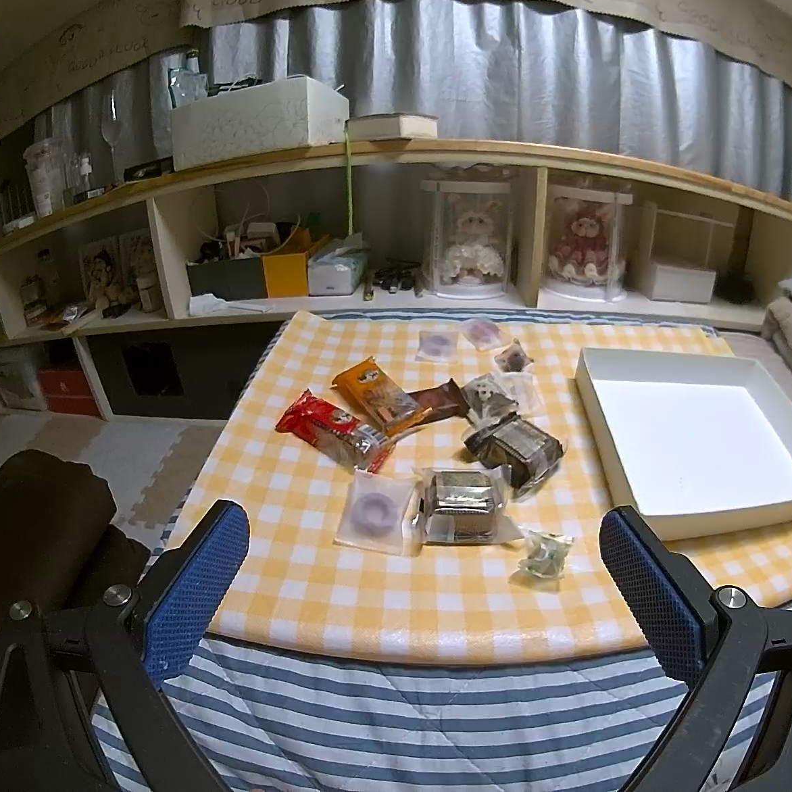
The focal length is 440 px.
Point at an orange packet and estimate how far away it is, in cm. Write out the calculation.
Pixel: (365, 384)
Edge pixels: (366, 411), (394, 382)
Span in the image = √((394 − 366)² + (411 − 382)²) = 40 px
True span ≈ 4.7 cm
Distance = focal length × true span ÷ span in the image = 440 × 4.7 ÷ 40 = 51.7 cm
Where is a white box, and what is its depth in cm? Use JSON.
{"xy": [290, 113], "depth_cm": 55.0}
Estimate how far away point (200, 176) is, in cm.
60.3
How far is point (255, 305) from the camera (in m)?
0.77
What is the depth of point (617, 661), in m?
0.26
